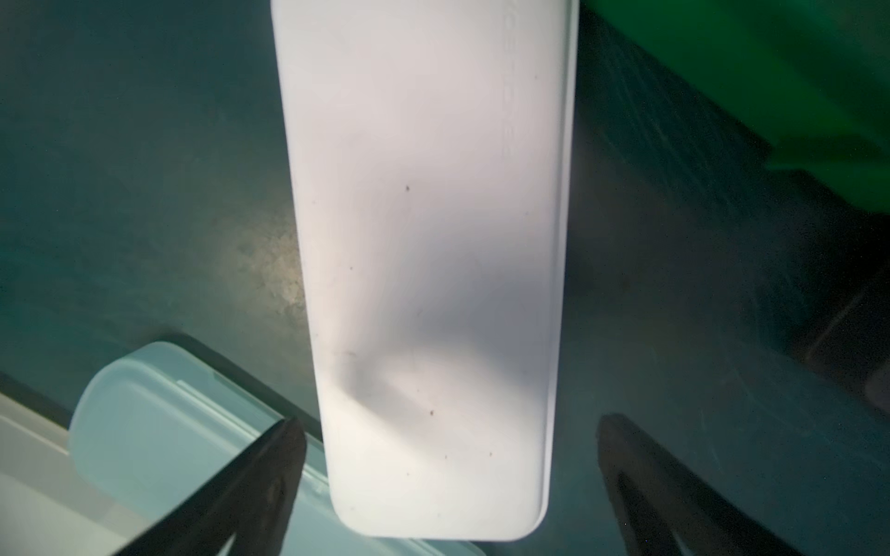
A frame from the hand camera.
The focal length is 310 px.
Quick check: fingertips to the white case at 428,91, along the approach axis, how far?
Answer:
4.2 cm
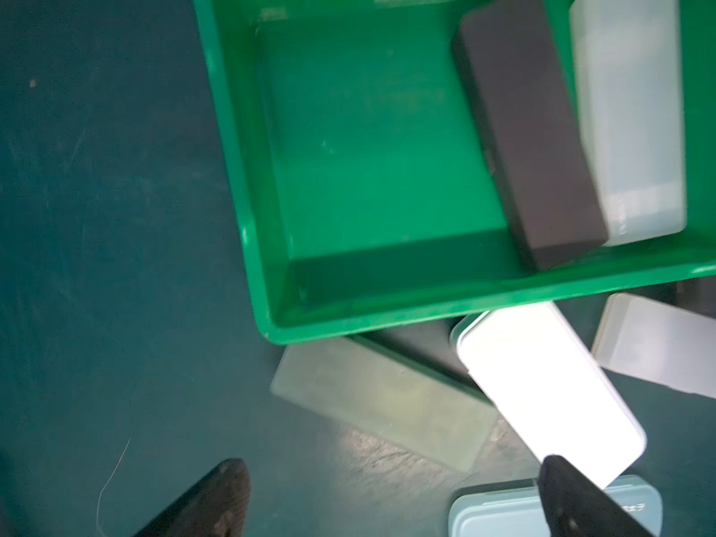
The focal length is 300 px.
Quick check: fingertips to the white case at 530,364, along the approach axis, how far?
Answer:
14.0 cm
